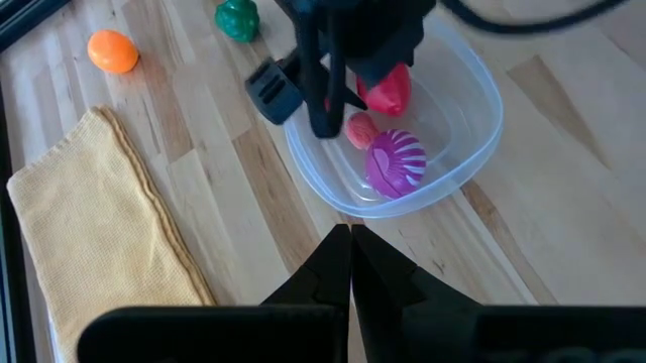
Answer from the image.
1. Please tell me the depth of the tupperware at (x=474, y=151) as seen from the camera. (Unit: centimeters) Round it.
27 cm.
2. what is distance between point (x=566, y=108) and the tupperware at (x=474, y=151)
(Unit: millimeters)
The distance is about 76 mm.
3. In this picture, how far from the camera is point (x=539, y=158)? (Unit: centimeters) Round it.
Depth: 25 cm.
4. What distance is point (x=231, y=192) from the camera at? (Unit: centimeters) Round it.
Maybe 32 cm.
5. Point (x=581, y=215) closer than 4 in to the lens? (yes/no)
no
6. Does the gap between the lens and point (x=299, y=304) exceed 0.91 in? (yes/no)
yes
